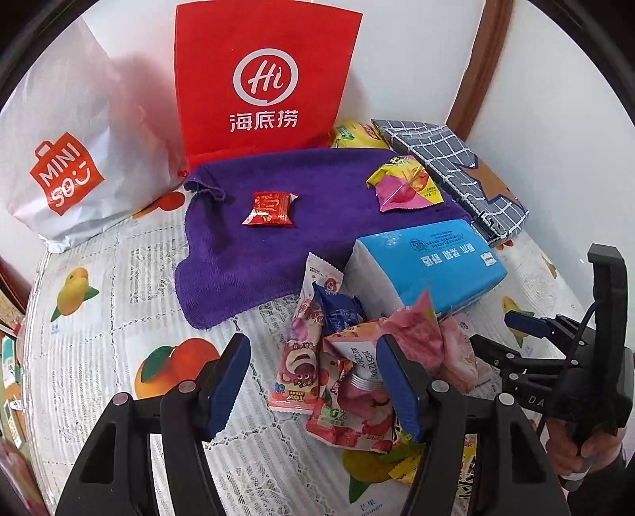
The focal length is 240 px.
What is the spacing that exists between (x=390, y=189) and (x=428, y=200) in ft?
0.20

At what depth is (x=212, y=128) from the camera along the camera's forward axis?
0.26 metres

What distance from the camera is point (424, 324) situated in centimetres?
13.3

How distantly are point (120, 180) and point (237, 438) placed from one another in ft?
0.98

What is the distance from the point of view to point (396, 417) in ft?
0.47

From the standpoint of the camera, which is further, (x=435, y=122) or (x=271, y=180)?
(x=435, y=122)

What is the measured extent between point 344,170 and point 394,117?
276 millimetres

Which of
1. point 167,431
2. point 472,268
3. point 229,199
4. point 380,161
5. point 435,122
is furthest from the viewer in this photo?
point 435,122

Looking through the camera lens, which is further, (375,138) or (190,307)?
(375,138)

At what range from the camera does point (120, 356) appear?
0.15 m

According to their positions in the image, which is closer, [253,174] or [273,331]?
[273,331]

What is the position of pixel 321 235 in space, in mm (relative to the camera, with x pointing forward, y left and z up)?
(265, -9, 45)

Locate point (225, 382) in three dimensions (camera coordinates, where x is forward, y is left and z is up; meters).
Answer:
(0.080, 0.033, -0.039)

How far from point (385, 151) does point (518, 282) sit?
31.3cm

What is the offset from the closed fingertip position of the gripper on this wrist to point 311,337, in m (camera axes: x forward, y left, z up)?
(0.039, 0.001, -0.008)

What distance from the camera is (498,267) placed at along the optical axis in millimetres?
198

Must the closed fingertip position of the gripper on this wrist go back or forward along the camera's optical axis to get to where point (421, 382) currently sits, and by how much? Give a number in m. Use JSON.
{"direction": "back", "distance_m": 0.055}

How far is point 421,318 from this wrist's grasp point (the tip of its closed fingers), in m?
0.07

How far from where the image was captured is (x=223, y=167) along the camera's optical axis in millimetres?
294

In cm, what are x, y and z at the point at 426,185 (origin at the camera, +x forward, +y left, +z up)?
(29.7, -15.8, 12.8)

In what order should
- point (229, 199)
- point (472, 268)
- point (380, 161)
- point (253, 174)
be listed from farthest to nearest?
point (380, 161), point (253, 174), point (229, 199), point (472, 268)

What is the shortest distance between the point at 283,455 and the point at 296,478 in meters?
0.02

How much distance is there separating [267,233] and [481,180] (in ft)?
1.56

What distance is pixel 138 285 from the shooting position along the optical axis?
201 mm

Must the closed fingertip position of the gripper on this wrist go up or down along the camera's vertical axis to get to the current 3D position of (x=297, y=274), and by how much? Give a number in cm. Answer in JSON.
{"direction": "up", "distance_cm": 3.6}

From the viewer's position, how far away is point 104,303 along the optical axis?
0.18 metres

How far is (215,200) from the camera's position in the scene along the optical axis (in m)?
0.26
